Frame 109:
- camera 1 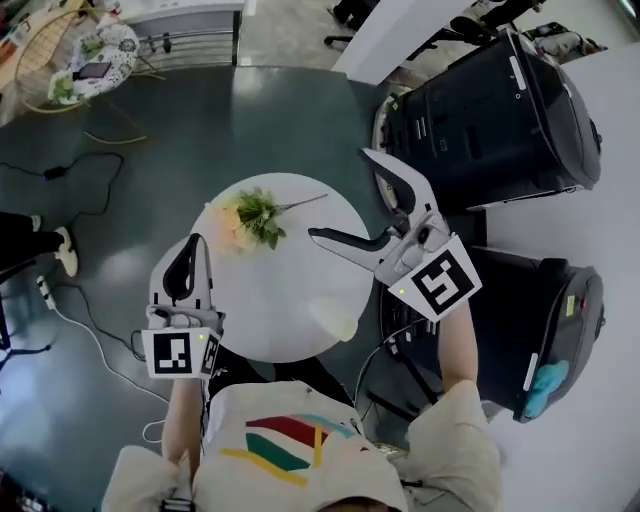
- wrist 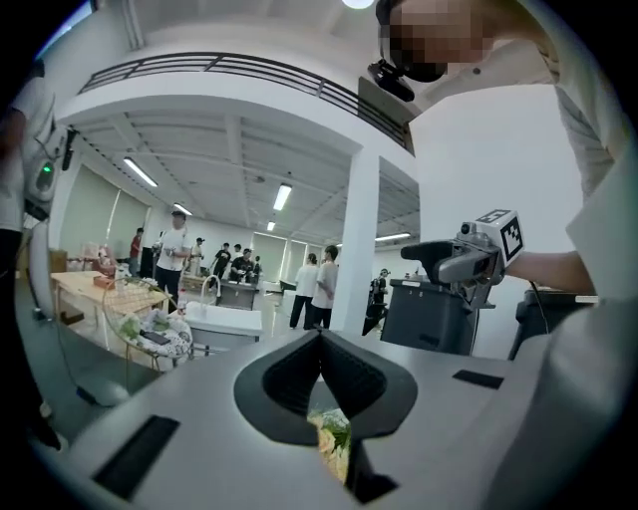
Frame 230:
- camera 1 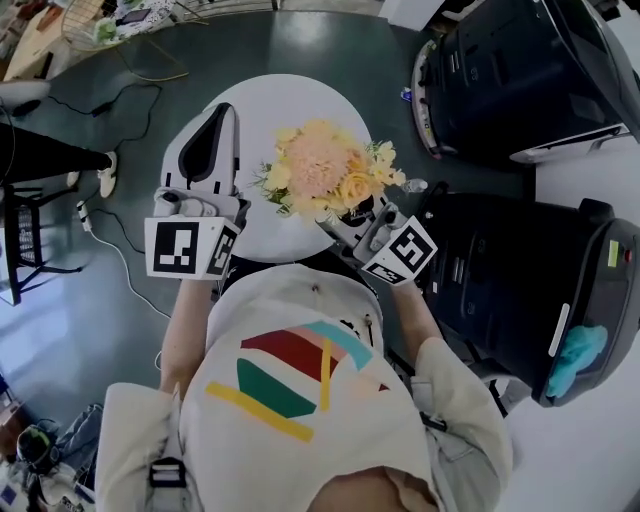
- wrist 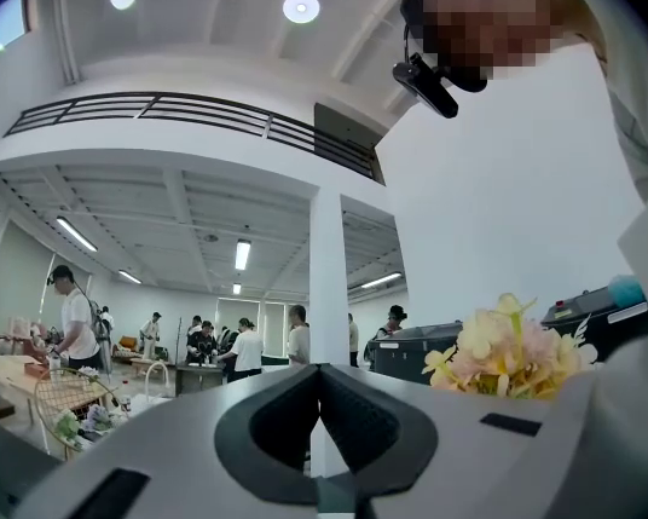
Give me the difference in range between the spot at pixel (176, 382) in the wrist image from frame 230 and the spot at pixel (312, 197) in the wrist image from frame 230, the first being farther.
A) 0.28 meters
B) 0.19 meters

A)

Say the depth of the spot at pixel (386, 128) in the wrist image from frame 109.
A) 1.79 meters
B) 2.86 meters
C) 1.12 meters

A)

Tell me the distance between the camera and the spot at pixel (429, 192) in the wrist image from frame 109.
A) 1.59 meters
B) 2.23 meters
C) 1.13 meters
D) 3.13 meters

A)

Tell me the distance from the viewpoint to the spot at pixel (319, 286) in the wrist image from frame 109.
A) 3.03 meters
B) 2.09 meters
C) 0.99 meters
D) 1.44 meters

B)

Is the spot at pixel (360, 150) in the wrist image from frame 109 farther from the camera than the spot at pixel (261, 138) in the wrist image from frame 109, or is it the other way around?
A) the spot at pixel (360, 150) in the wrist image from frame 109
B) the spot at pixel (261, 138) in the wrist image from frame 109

B)

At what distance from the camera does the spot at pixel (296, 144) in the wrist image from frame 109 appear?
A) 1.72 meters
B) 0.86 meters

A)

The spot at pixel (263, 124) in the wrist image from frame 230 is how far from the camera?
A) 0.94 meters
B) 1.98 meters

B)

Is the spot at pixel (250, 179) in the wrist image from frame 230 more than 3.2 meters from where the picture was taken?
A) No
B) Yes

A)

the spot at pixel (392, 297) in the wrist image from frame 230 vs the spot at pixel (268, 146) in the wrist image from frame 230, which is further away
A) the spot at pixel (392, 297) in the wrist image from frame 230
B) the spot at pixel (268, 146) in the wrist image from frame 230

A)

